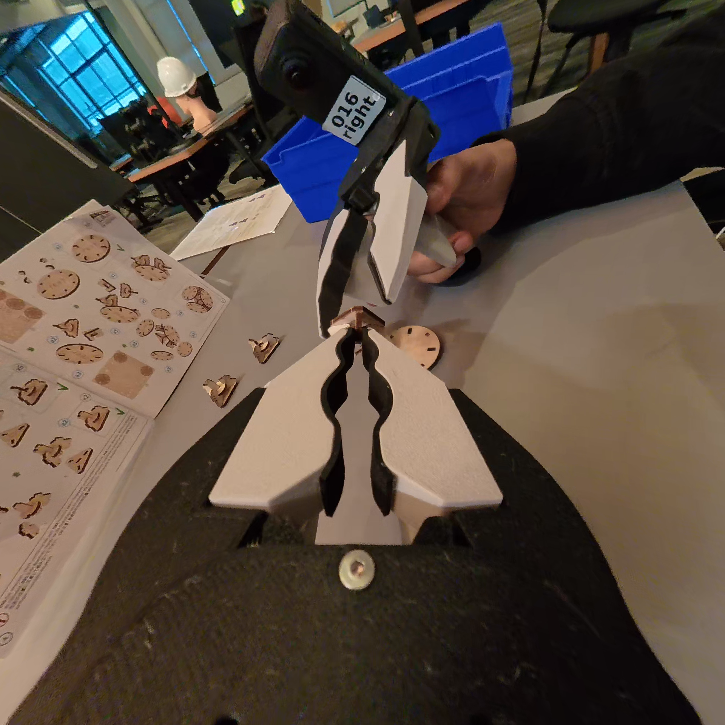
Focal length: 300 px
Measure the straight-line distance from the surface at (63, 556) to the surface at (633, 537).
361 mm
Along the viewing direction, how far away is the surface at (63, 556)?
226 mm
Depth to the surface at (633, 537), please.
135 mm
Report the depth value at the surface at (623, 157).
234 mm
Is the surface at (360, 105) or the surface at (294, 270) the nearer one?
the surface at (360, 105)
How far is the surface at (294, 136) from where the picture was taken?
447 mm
How far does the surface at (633, 590) lie from the point of view of this shot?
126 mm
